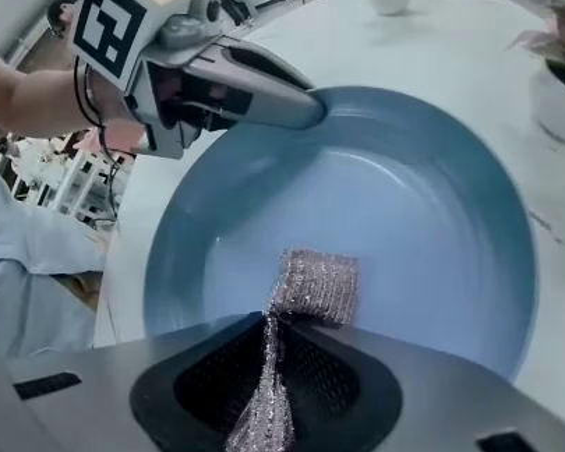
Question: Find the plate and give the pixel.
Answer: (412, 201)

Question: Tell me the distance from the viewpoint to point (382, 262). (Unit: cm) Round it.
Answer: 12

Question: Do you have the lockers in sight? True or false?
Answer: False

